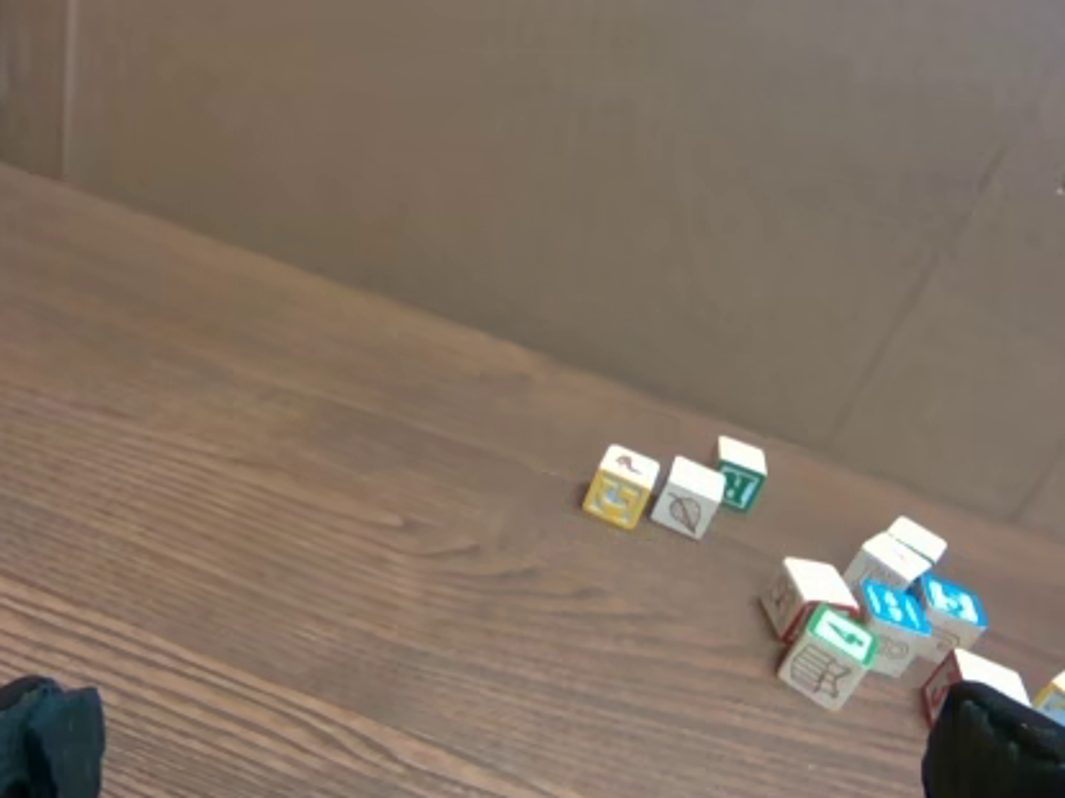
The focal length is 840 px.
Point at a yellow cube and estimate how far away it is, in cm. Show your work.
Pixel: (624, 481)
Edge pixels: (608, 519), (636, 455)
Span in the image = sqrt((636 - 608)^2 + (519 - 455)^2) = 70 px
Real span ≈ 3.8 cm
Distance from the camera = focal length * real span / span in the image = 840 * 3.8 / 70 = 45.6 cm
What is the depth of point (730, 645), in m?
0.40
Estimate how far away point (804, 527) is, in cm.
51.8
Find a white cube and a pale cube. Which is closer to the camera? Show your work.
White cube: at (694, 491), depth ≈ 45.6 cm
Pale cube: at (835, 647), depth ≈ 36.9 cm
Compare the depths: 36.9 < 45.6
Answer: pale cube
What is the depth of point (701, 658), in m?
0.38
